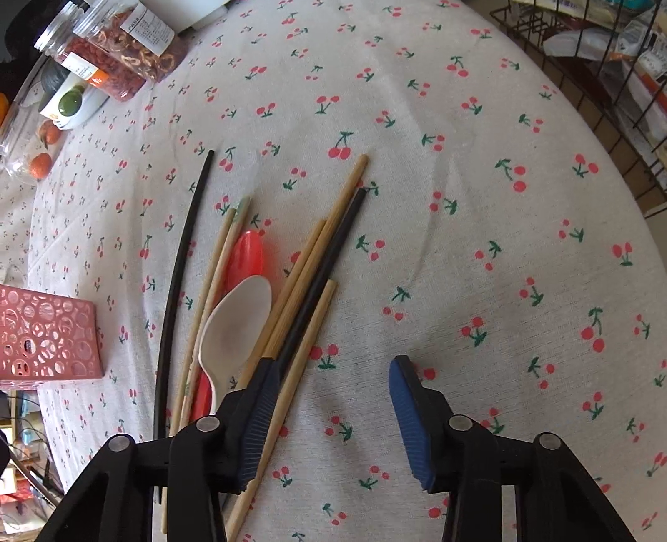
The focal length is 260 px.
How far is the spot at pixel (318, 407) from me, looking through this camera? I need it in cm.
13.6 cm
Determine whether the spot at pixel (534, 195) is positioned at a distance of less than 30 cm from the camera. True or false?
true
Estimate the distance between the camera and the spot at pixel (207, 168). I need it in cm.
18.2 cm
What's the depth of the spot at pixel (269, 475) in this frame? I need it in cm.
13.7 cm
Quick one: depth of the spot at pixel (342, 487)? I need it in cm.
12.4 cm
